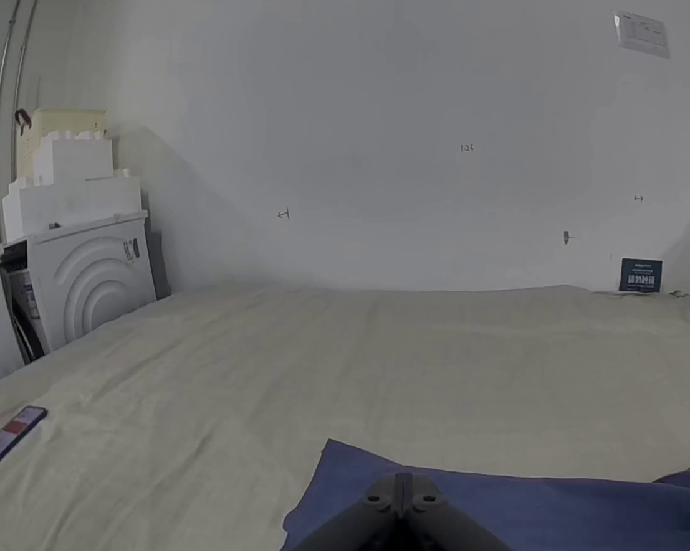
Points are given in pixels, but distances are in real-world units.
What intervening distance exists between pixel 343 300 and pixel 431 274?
1.106 ft

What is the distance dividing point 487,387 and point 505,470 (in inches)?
7.13

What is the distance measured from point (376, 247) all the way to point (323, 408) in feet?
2.571

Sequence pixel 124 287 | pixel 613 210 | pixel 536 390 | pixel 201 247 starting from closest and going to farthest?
1. pixel 536 390
2. pixel 613 210
3. pixel 124 287
4. pixel 201 247

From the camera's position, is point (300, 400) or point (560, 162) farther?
point (560, 162)

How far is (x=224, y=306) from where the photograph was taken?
1033 millimetres

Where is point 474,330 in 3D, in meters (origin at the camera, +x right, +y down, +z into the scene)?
(0.275, 0.116, 0.714)

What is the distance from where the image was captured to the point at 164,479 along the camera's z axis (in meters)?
0.344

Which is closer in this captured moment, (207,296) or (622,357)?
(622,357)

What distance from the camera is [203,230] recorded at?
1381 mm

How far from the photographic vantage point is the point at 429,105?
3.430 ft

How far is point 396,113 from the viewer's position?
42.61 inches

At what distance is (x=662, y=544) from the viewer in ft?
0.501

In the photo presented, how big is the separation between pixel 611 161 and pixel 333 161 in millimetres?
933

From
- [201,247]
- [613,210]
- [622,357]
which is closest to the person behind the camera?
[622,357]

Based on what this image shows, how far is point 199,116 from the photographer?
128.2cm

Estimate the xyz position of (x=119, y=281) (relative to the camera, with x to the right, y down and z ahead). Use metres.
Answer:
(-0.848, -0.005, 1.170)

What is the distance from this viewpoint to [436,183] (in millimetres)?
1093

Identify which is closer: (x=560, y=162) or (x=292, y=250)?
(x=560, y=162)

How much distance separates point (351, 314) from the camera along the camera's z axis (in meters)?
0.883

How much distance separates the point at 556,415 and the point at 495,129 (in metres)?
0.918

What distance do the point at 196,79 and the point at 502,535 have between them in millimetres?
1644

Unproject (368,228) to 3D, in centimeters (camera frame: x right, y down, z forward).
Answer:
(7.5, -16.0, 118.7)
